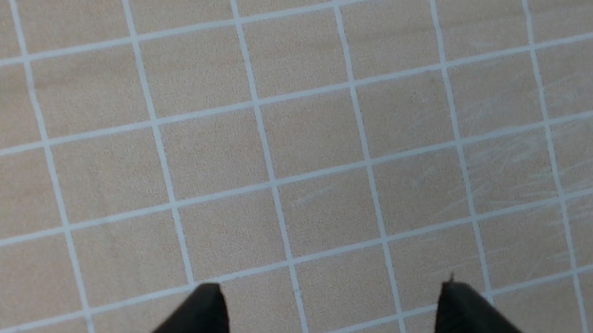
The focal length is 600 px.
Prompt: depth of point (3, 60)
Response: 27 centimetres

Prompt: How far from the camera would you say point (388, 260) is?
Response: 30 centimetres

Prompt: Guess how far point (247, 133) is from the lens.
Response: 29 centimetres

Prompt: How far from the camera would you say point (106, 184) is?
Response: 28 centimetres

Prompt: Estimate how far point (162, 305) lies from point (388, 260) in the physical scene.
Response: 11 centimetres

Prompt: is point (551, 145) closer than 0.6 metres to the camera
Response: yep

